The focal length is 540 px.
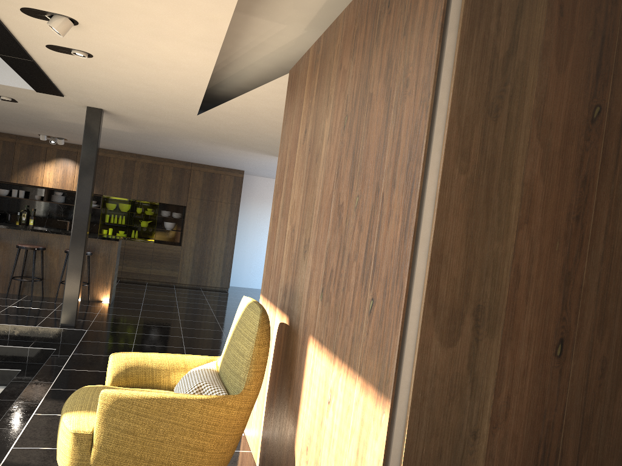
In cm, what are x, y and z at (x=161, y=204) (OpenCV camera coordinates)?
(-341, -81, 1227)

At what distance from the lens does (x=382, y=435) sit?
175cm

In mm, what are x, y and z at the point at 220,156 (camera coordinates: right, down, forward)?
(-1661, -1540, 9852)

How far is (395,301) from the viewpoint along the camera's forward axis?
1.77 metres

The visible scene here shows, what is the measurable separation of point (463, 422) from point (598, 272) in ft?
2.34

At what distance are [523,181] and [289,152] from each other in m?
2.06

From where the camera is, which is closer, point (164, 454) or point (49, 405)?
point (164, 454)

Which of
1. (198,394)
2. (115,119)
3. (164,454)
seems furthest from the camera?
(115,119)

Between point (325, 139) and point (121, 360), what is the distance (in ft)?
5.71

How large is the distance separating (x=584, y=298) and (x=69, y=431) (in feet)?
7.48

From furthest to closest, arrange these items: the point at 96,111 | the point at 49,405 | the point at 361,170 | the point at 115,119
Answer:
the point at 115,119, the point at 96,111, the point at 49,405, the point at 361,170

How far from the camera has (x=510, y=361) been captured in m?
1.82

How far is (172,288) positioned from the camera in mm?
11154

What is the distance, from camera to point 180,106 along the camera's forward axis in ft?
19.1

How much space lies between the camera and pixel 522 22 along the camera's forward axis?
1.76m

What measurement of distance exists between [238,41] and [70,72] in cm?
167

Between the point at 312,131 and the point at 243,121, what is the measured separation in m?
3.25

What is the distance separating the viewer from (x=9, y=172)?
10.7 m

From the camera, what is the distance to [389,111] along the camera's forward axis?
6.65 ft

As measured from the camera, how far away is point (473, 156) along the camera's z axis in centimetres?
174

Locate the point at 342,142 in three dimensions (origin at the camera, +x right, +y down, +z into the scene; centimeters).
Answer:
(15, -46, 254)

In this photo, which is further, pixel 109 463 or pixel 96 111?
pixel 96 111

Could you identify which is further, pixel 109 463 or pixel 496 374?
pixel 109 463
